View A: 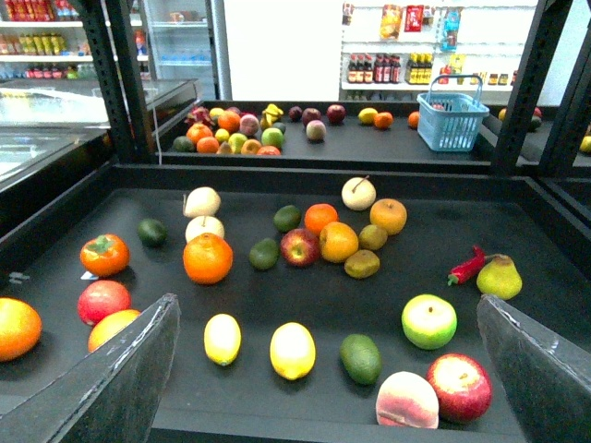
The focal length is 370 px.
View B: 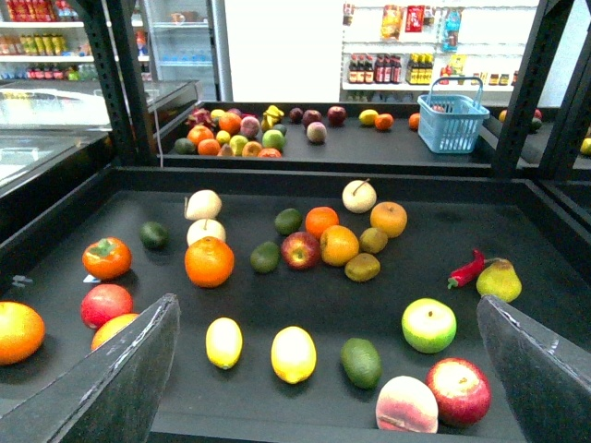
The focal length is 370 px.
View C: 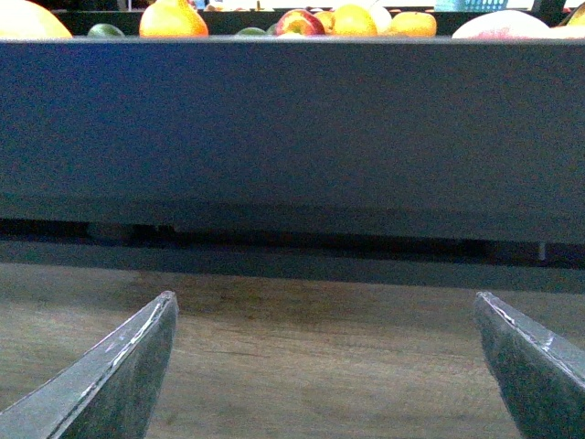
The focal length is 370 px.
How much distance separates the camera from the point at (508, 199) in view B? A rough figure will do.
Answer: about 104 cm
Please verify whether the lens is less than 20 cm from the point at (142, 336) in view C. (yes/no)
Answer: yes
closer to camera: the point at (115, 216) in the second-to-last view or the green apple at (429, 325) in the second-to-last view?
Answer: the green apple at (429, 325) in the second-to-last view
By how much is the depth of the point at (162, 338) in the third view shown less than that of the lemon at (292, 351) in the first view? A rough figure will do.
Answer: 44 cm
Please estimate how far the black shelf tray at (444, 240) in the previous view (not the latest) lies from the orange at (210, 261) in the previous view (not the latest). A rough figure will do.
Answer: about 55 cm
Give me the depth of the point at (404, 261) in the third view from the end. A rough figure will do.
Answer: about 79 cm
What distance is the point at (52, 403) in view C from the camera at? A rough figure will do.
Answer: about 6 cm
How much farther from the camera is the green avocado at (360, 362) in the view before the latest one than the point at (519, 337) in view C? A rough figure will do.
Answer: 44 cm
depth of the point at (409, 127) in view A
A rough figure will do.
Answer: about 170 cm
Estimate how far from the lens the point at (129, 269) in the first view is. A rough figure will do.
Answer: about 76 cm
